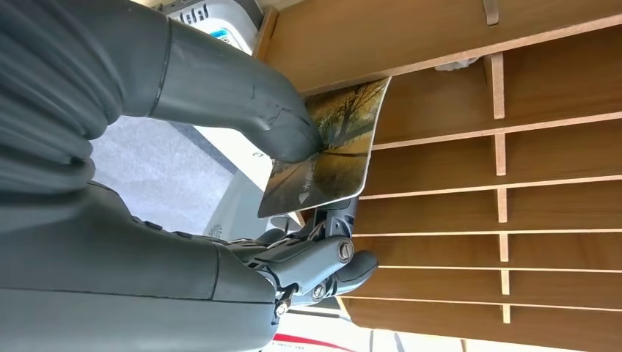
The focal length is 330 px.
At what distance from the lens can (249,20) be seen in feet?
0.60

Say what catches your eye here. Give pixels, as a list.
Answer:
- card (326, 147)
